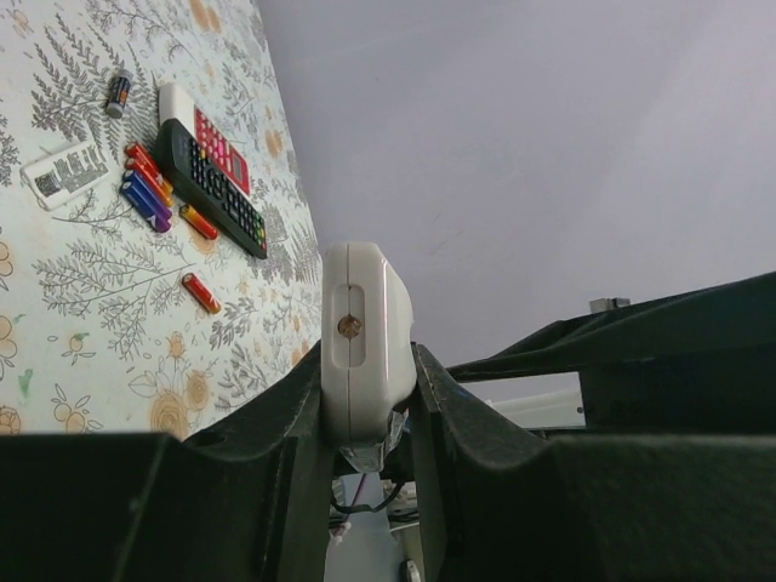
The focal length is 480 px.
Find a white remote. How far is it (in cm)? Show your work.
Pixel: (365, 341)
Endpoints: (367, 243), (367, 446)
Span in pixels = 446 - 243 = 203 px
True span ≈ 4.5 cm
Depth = focal length * true span / span in pixels = 480 * 4.5 / 203 = 10.6 cm
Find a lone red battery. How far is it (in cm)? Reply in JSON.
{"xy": [200, 292], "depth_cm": 37.2}
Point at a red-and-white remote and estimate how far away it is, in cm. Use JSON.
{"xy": [220, 135], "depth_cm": 44.7}
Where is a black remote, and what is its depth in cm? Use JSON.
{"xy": [212, 187], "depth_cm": 39.6}
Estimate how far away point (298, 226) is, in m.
0.692
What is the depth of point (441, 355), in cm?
83.4
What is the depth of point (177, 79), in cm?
42.2
